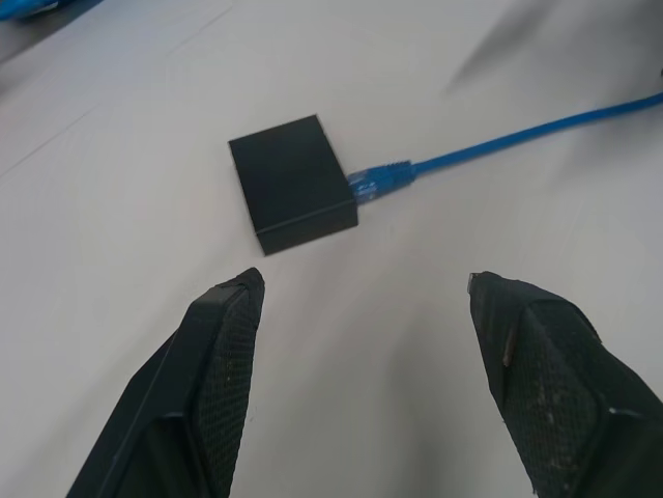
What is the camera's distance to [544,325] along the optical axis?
0.068m

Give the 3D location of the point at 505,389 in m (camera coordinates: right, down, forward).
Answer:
(0.035, 0.028, 0.081)

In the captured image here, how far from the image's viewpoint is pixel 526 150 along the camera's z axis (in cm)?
18.6

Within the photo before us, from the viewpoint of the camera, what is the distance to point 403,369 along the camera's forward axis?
0.136m

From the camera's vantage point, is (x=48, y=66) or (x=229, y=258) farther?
(x=48, y=66)

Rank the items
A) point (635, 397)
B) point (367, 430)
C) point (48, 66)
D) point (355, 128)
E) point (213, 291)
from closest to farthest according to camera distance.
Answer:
1. point (635, 397)
2. point (213, 291)
3. point (367, 430)
4. point (355, 128)
5. point (48, 66)

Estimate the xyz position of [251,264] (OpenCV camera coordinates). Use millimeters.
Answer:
(-34, 6, 173)

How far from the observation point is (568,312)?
0.072 metres

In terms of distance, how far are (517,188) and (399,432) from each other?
0.116m

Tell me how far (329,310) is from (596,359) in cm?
10.4

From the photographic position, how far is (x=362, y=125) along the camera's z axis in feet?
0.669

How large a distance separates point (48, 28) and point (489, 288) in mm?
346

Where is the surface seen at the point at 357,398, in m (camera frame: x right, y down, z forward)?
(0.008, 0.048, 0.131)

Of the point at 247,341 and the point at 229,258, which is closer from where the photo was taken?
the point at 247,341

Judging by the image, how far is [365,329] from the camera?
0.150 m

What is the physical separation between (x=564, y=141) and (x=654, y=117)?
0.147ft

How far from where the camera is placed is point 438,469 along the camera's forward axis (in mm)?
111

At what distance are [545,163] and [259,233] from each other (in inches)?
5.13

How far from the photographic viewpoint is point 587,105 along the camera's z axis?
19.5 centimetres

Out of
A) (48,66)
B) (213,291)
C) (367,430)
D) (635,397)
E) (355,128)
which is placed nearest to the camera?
(635,397)

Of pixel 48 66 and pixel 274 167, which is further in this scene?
pixel 48 66

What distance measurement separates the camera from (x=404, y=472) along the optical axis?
0.373 feet

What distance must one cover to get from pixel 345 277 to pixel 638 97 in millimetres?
169
